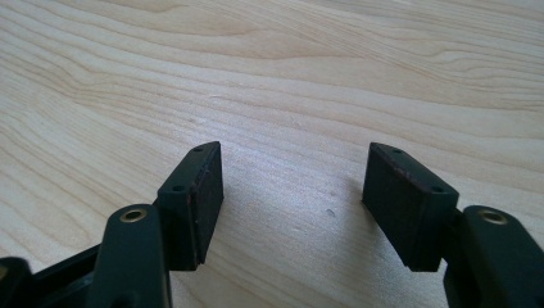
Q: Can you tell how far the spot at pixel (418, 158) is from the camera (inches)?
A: The camera is 4.6 inches from the spot at pixel (418, 158).
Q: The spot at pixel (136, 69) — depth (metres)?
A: Maybe 0.140 metres.
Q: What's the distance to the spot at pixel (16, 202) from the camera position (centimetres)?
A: Roughly 10.7 centimetres.
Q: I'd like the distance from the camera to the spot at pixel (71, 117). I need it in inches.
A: It's roughly 4.9 inches from the lens.
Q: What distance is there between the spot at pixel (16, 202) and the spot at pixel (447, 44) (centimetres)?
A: Roughly 21.3 centimetres.
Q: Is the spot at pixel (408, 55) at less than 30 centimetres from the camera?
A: yes
